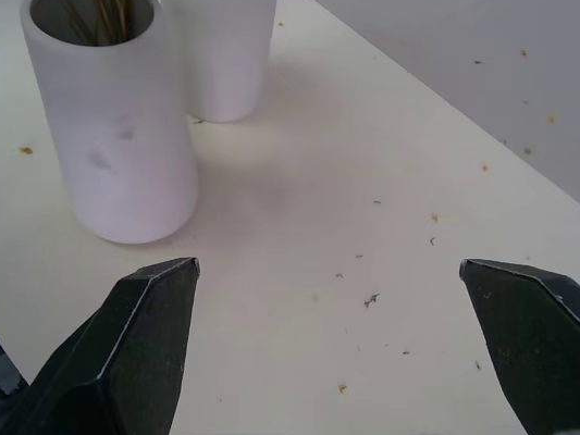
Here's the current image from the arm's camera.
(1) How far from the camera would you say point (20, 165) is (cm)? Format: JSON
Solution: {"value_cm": 30.1}
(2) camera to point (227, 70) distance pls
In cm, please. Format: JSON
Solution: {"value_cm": 30.8}
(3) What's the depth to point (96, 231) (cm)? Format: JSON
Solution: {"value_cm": 27.3}
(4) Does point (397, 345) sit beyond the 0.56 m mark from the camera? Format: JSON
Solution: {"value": false}
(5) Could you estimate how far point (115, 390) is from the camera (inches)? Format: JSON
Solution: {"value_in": 2.4}
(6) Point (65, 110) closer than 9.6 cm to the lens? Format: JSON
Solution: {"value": false}
